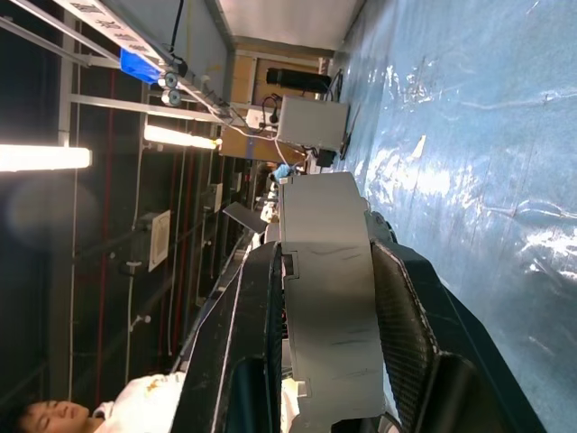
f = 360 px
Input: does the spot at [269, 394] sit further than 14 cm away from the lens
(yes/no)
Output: no
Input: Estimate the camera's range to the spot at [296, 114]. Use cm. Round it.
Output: Roughly 93 cm.
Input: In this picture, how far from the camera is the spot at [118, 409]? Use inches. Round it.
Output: Roughly 46 in from the viewpoint.
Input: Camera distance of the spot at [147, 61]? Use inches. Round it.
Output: Its depth is about 29 in.
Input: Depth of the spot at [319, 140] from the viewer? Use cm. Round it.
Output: Roughly 95 cm.
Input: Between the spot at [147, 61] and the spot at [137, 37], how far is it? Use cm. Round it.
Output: I'd say 16 cm.
